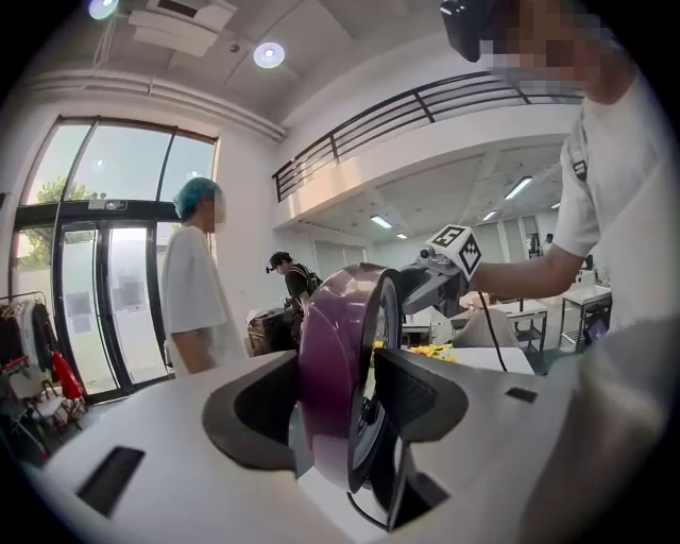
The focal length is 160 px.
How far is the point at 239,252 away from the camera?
2.568m

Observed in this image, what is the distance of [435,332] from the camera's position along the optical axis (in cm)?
312.6

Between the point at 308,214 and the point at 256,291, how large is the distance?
1.706 metres

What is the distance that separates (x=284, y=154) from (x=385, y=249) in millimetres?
5028

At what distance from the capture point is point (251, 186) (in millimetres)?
2863

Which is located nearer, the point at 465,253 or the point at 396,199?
the point at 465,253

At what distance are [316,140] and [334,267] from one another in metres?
3.440

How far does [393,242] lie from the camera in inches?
251.20

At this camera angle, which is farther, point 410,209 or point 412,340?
point 410,209

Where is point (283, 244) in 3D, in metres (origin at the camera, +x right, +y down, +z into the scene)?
(-1.149, -0.598, 3.382)

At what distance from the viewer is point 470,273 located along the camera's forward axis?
219 millimetres

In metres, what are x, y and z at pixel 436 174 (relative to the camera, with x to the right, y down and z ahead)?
(1.738, -1.690, 2.254)

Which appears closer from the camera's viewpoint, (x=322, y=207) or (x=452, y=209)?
(x=322, y=207)

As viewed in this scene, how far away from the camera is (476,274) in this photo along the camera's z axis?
0.238 m

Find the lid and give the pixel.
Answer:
(332, 361)

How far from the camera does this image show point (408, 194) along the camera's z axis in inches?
118.61

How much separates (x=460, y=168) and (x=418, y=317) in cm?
254.1

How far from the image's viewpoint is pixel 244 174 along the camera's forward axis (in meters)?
2.751
